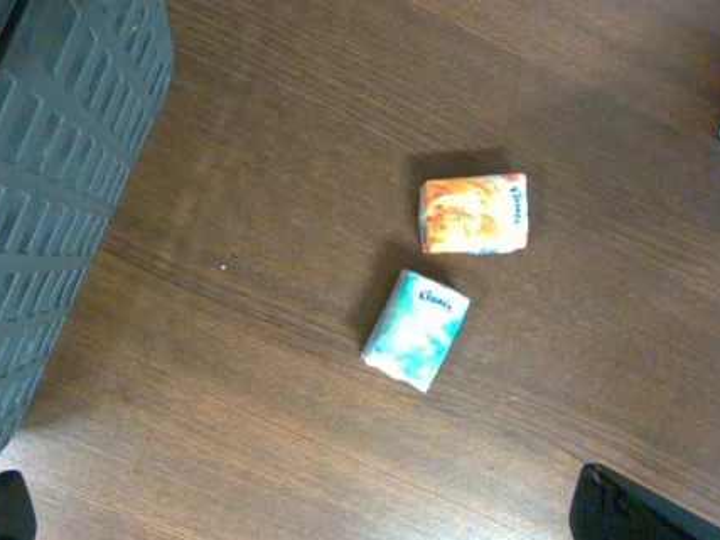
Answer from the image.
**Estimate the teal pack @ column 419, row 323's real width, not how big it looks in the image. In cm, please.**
It measures about 5.3 centimeters.

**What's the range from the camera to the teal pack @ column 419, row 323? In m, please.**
It's 0.392 meters away.

